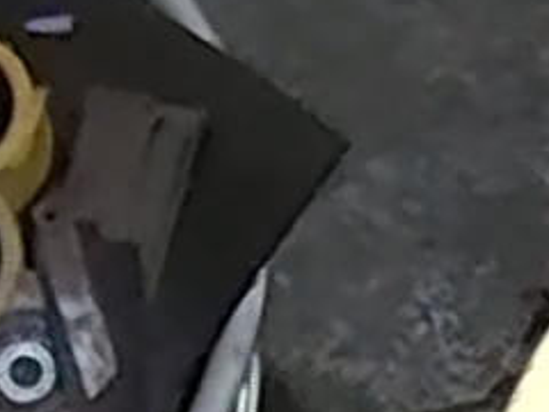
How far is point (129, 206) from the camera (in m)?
0.806
